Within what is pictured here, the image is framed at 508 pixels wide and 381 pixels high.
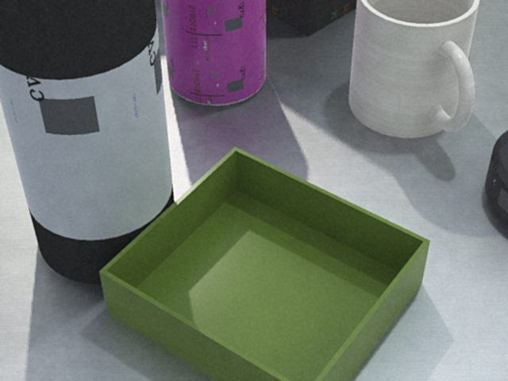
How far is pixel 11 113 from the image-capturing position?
46.9 cm

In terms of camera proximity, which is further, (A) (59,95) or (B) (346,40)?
(B) (346,40)

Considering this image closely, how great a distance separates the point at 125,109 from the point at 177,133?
0.595 feet

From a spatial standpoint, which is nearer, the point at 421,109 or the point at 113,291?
the point at 113,291

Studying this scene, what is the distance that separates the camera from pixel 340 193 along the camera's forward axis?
60.0cm

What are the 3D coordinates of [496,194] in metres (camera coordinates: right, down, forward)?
(0.154, 0.003, 0.574)

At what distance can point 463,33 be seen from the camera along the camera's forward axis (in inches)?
23.16

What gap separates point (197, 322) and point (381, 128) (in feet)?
0.683

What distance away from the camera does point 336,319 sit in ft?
1.713

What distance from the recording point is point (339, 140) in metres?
0.637

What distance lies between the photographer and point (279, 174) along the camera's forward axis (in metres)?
0.560

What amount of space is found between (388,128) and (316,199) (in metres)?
0.111

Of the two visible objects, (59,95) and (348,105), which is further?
(348,105)

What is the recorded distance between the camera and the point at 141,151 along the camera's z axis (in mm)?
489

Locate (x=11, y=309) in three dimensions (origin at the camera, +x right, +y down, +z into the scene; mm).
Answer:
(-143, 70, 533)

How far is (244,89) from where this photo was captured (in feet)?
2.153

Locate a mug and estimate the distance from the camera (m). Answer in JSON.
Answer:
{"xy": [413, 66], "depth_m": 0.594}

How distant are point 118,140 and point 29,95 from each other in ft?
0.170
